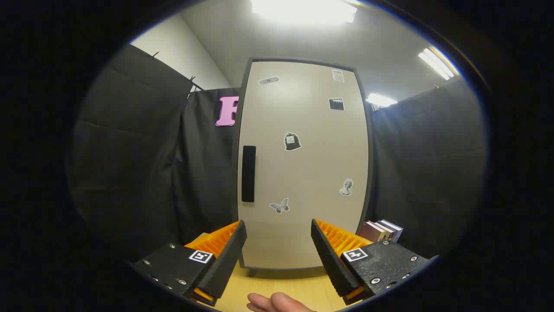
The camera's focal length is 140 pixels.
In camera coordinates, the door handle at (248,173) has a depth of 31.3 centimetres.
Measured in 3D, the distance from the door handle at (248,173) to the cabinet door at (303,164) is 13.0 centimetres.
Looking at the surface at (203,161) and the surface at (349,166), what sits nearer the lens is the surface at (349,166).
